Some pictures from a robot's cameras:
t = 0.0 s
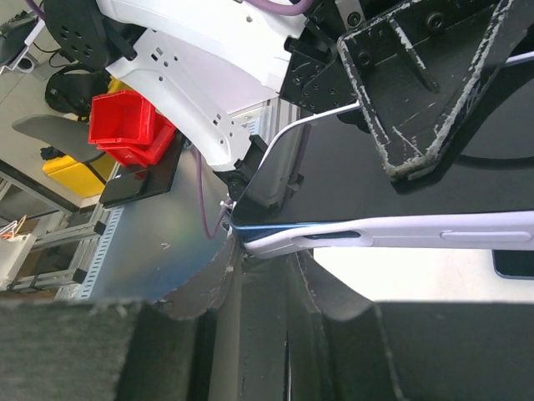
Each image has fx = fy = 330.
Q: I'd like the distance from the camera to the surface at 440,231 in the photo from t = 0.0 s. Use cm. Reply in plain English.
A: The camera is 8.4 cm from the surface at 440,231 in the photo from t = 0.0 s.
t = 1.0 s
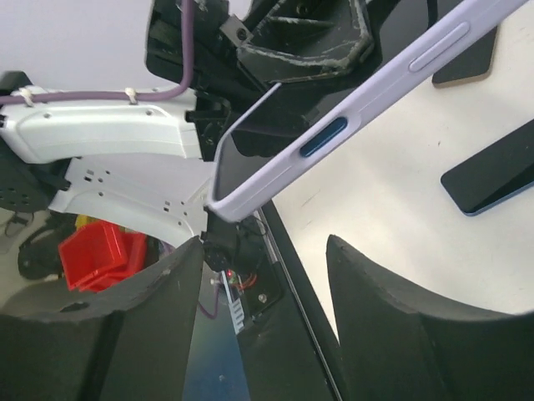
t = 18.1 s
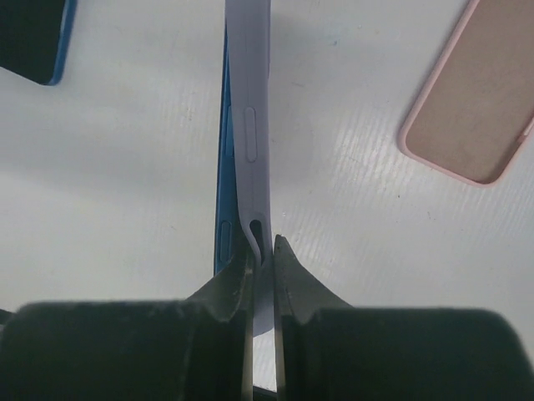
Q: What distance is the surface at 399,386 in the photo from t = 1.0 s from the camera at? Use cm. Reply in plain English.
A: The depth is 7.0 cm.
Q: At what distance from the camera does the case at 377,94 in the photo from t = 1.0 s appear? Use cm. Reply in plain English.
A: It's roughly 9.7 cm from the lens.
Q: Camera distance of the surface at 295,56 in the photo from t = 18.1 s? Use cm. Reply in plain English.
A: The depth is 22.8 cm.
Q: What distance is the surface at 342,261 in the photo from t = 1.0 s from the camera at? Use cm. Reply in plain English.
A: Somewhere near 11.6 cm.
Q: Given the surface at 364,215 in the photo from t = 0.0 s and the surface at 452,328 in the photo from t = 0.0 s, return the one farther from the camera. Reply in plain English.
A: Farther: the surface at 364,215 in the photo from t = 0.0 s
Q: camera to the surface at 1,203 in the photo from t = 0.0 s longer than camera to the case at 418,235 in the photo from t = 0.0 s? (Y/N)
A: Y.
